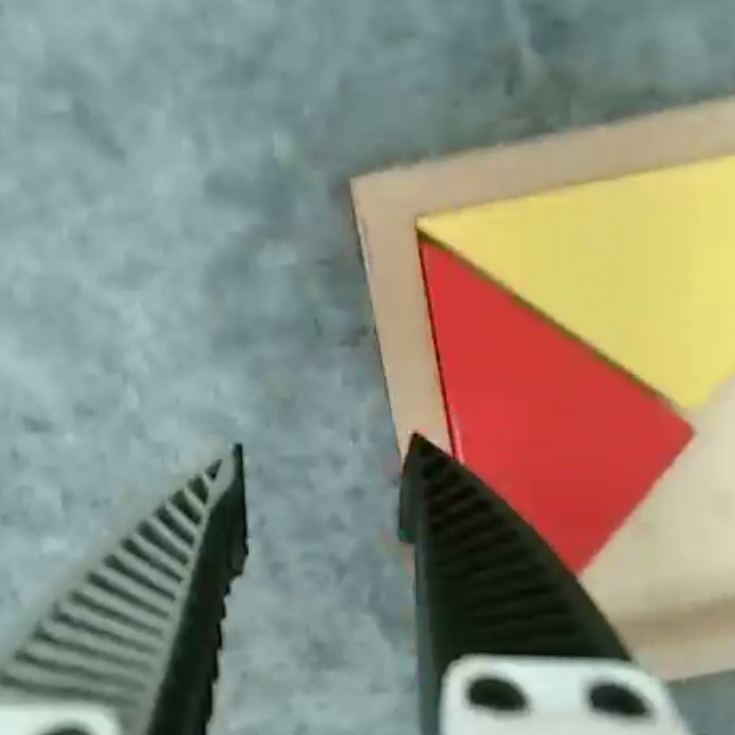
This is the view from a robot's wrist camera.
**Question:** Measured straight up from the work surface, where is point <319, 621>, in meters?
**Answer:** 0.000 m

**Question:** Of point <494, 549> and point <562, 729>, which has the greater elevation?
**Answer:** Point <562, 729>

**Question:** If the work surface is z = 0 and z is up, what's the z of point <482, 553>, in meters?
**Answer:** 0.055 m

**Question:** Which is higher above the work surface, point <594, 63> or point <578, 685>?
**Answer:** Point <578, 685>

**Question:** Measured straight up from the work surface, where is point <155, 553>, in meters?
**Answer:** 0.055 m

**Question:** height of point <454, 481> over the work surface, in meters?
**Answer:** 0.038 m

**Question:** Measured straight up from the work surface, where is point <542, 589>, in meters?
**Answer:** 0.063 m

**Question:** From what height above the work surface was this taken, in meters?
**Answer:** 0.146 m

